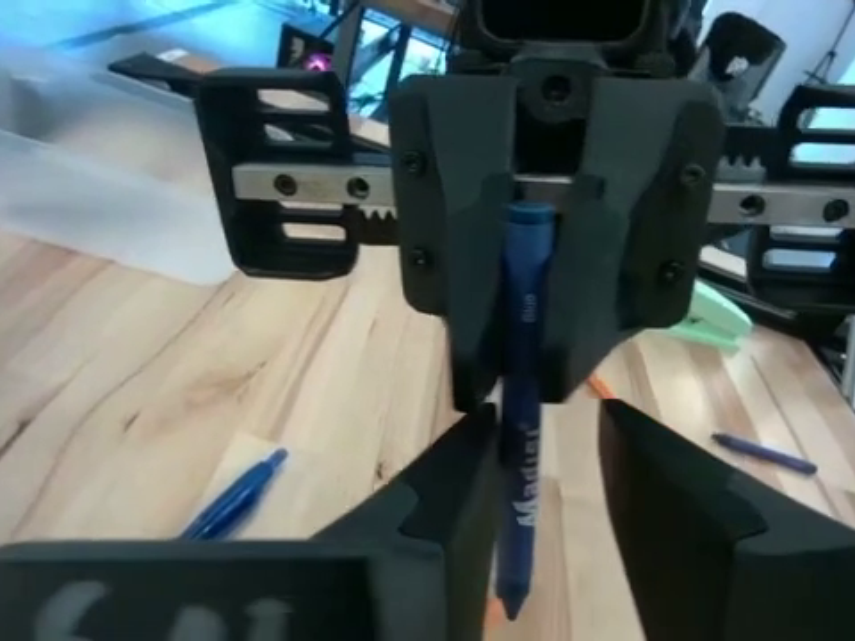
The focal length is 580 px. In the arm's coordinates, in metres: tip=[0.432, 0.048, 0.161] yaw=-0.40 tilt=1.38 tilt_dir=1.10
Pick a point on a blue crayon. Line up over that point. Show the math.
Blue crayon: pixel (521, 339)
Where the gripper would land: (547, 426)
Offset right in the picture: about -0.014 m
Offset up in the picture: about -0.009 m (measured parallel to the ground, though from here the point appears above the landing spot)
Picture right, in the arm's axes = (cos(yaw), sin(yaw)) = (cos(-0.40), sin(-0.40)) = (0.921, -0.389)
Picture up, in the arm's axes = (-sin(yaw), cos(yaw)) = (0.389, 0.921)
Move = offset right * picture right + offset up * picture up = -0.014 * (0.921, -0.389) + (-0.009) * (0.389, 0.921) = (-0.016, -0.003) m
Goal = tip + move = (0.432, 0.048) + (-0.016, -0.003) = (0.416, 0.045) m
Distance to move = sqrt((-0.016)^2 + (-0.003)^2) = 0.016 m
Already lined up (within 0.02 m)? 0.016 < 0.02, so yes
